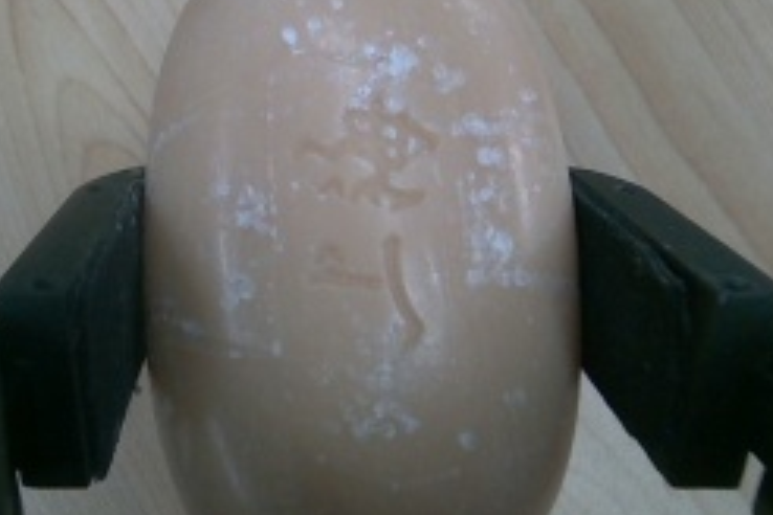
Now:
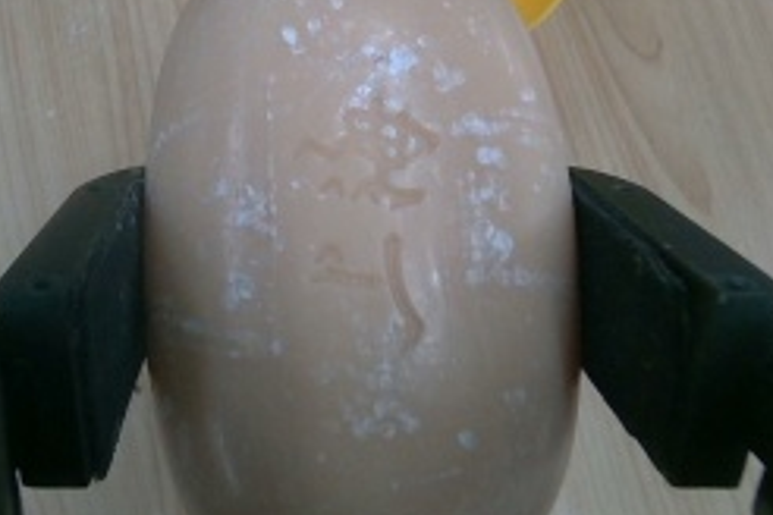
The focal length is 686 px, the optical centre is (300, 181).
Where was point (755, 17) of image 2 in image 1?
out of view
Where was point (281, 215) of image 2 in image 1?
moved
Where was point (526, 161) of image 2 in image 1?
moved
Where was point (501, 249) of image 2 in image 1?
moved
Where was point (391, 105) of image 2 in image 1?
moved
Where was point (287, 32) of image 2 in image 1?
moved
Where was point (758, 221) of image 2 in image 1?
out of view
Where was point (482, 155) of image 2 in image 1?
moved
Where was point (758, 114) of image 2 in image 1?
out of view
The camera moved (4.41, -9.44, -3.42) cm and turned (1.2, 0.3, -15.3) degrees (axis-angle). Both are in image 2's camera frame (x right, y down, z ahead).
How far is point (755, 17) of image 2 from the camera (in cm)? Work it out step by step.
Same point in image 1: out of view, so can't triangulate
Depth by eye ≈ 22.5 cm
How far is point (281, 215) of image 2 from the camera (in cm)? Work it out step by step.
Same point in image 1: it moved, so can't triangulate
Depth by eye ≈ 7.6 cm
